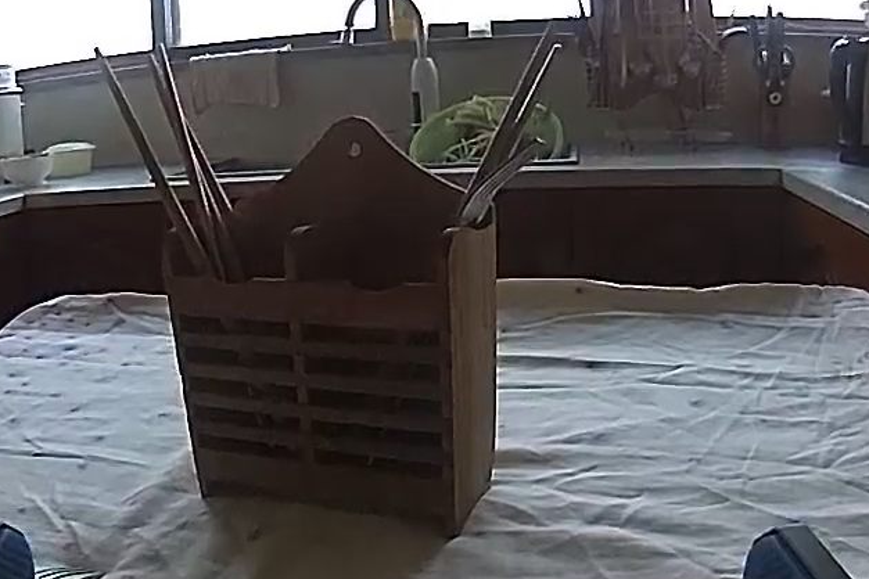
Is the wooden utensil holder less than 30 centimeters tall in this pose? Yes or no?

yes

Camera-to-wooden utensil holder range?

approx. 38.7 centimeters

